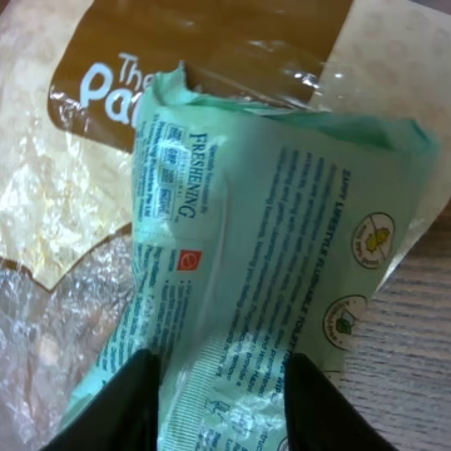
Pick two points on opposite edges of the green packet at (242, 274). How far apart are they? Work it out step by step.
Real span ~ 5.5 cm
Endpoints: (134, 248), (366, 304)
Span in pixels = sqrt((366 - 134)**2 + (304 - 248)**2) = 239 px
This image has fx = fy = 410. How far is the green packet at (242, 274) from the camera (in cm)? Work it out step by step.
Depth = focal length * real span / span in pixels = 410 * 5.5 / 239 = 9.4 cm
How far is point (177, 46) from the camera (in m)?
0.111
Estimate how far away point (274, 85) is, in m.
0.107
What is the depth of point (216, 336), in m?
0.092
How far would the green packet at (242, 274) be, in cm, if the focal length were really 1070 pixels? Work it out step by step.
Depth = focal length * real span / span in pixels = 1070 * 5.5 / 239 = 24.6 cm
